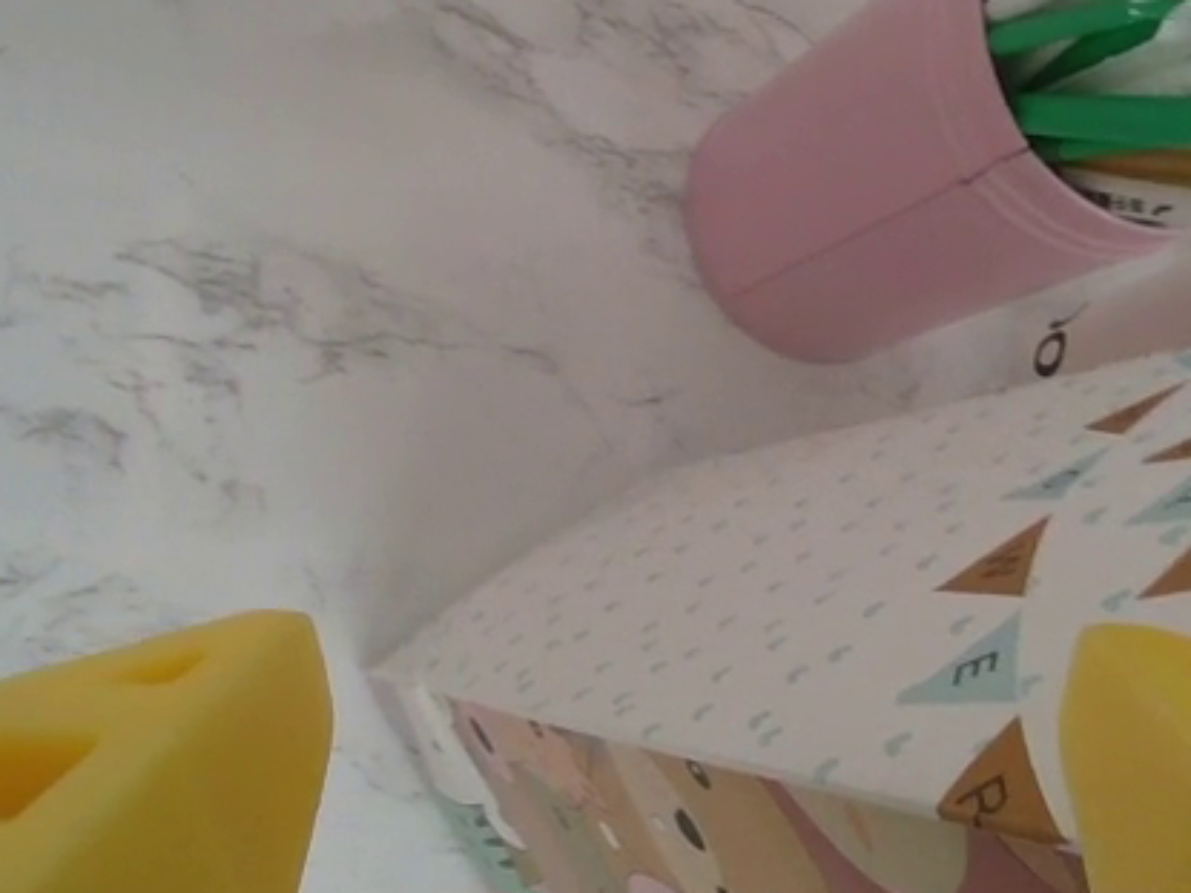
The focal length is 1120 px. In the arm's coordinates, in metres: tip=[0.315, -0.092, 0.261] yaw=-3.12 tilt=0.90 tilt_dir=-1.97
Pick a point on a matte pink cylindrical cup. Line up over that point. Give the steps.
Matte pink cylindrical cup: pixel (873, 205)
Spot straight below the gripper: (285, 656)
Gap right in the picture ≈ 0.130 m
Gap up in the picture ≈ 0.123 m
Picture right, in the arm's axes = (cos(yaw), sin(yaw)) = (cos(-3.12), sin(-3.12)) = (-1.000, -0.022)
Picture up, in the arm's axes = (-sin(yaw), cos(yaw)) = (0.022, -1.000)
Move = gap right * picture right + gap up * picture up = 0.130 * (-1.000, -0.022) + 0.123 * (0.022, -1.000) = (-0.127, -0.126) m
Goal = tip + move = (0.315, -0.092) + (-0.127, -0.126) = (0.188, -0.218) m
Distance to move = sqrt((-0.127)^2 + (-0.126)^2) = 0.179 m
Already lined up (within 0.02 m)? 0.179 >= 0.02, so no
